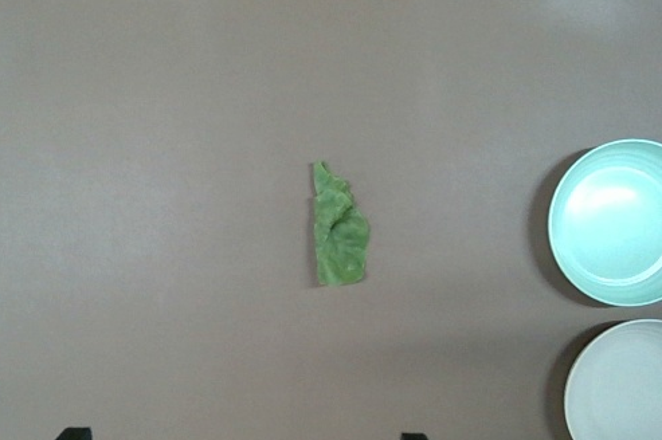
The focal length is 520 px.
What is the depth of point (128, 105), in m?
0.62
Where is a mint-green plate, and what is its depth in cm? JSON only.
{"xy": [626, 226], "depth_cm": 62.9}
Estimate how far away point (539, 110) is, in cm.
63.2
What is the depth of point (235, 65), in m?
0.62
